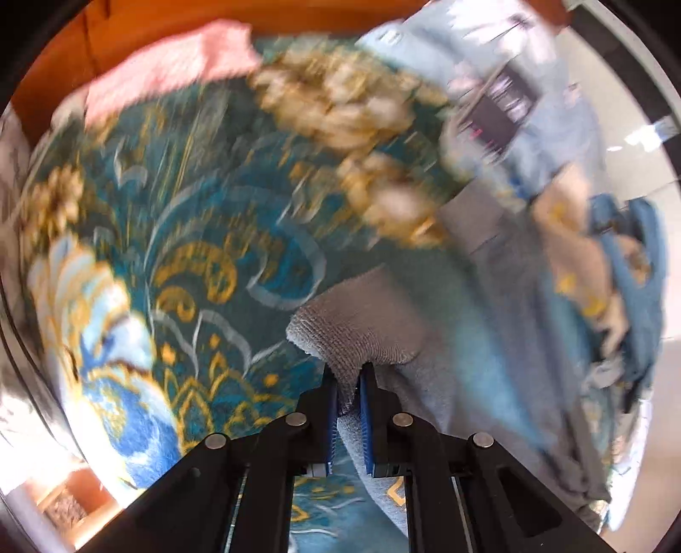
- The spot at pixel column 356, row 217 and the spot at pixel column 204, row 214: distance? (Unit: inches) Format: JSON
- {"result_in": 4.8}
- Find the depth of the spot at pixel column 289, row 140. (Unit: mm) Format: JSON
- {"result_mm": 203}
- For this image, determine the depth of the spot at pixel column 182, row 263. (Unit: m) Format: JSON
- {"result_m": 0.154}
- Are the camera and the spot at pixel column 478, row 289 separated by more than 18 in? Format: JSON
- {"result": false}
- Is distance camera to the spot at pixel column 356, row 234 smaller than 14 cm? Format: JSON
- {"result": false}
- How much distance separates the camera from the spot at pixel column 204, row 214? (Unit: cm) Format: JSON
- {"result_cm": 16.5}
